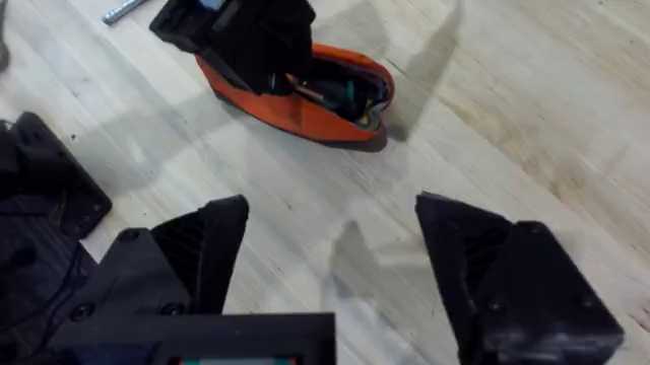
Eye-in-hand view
So how far away from us is the point at (266,188) in this picture? (in mm) A rough figure will do. Format: JSON Answer: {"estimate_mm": 459}
Relative to the point at (529,287), how far back does the point at (36,163) sit? (in mm) A rough figure will do. Format: JSON Answer: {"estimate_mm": 353}
Compute the norm of the vector from the point at (266,188) to the point at (571,145). (in mm) A rough figure will do. Format: JSON Answer: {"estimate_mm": 345}
Which is the more distant of the point at (571,145) and the point at (21,330)? Format: JSON Answer: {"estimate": "point at (21,330)"}
depth of the point at (594,110)
(in mm) A rough figure will do. Format: JSON Answer: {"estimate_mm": 395}
